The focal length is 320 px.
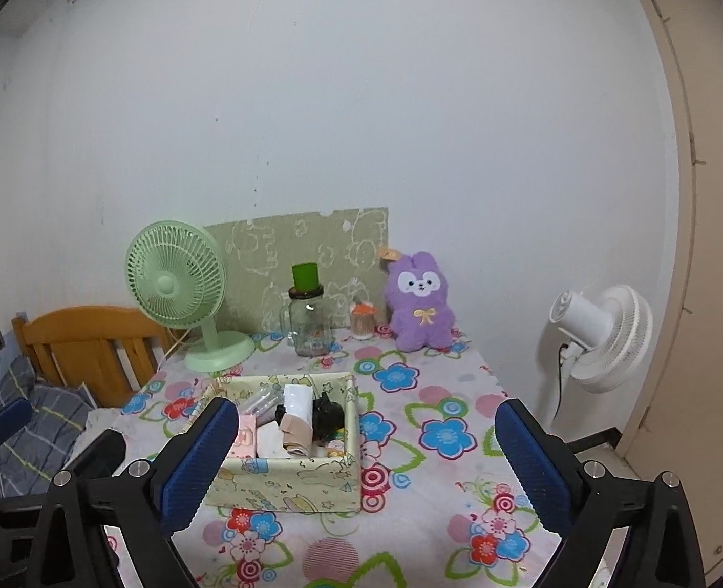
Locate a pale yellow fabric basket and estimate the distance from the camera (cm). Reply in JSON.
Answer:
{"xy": [286, 483], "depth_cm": 26.5}

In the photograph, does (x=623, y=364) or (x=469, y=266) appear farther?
(x=469, y=266)

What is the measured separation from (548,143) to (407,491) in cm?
82.4

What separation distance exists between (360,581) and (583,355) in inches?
28.35

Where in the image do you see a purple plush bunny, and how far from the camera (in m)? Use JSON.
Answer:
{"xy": [422, 304], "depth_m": 0.633}

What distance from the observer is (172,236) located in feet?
1.56

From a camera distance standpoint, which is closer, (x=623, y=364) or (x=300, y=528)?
(x=300, y=528)

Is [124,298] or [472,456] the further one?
[124,298]

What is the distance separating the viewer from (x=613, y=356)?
539mm

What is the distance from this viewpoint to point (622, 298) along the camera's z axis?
58.4 centimetres

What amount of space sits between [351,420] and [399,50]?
0.75 meters

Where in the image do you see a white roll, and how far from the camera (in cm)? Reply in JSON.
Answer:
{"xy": [298, 401], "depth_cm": 31.9}

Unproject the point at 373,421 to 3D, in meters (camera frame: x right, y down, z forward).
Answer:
(0.017, 0.187, 0.440)

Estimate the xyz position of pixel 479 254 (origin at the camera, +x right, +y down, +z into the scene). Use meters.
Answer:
(0.287, -0.099, 0.733)

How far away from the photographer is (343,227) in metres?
0.71

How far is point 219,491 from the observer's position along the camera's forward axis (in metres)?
0.27

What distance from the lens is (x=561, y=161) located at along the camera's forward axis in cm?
65.7

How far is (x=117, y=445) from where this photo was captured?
0.338 feet

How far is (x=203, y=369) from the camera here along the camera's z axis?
59.8 centimetres

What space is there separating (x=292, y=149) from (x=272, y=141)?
52 millimetres

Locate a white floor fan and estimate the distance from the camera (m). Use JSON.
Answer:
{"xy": [598, 334], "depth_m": 0.595}
